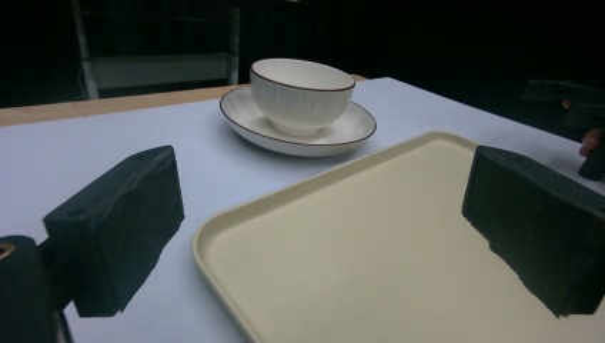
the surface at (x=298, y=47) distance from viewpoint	100.5 inches
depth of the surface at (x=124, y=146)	11.6 inches
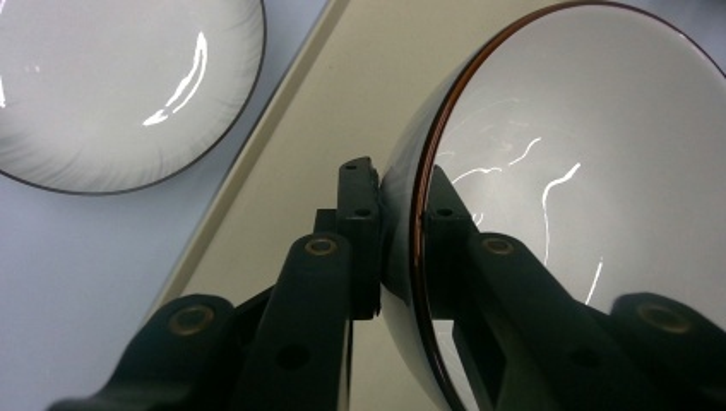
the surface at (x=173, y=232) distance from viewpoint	8.9 inches
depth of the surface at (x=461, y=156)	5.6 inches
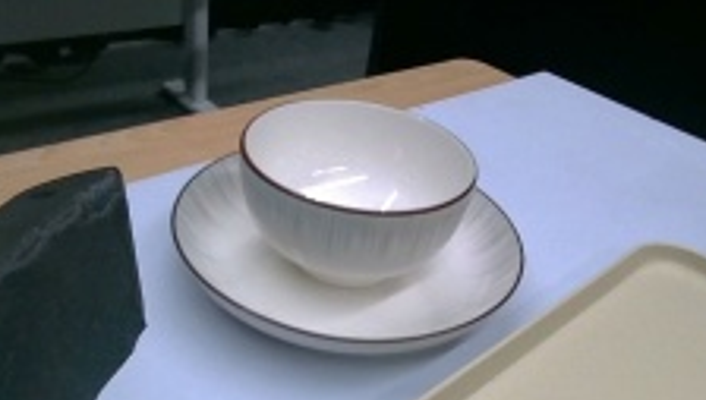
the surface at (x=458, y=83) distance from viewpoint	27.5 inches
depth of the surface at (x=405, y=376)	12.2 inches
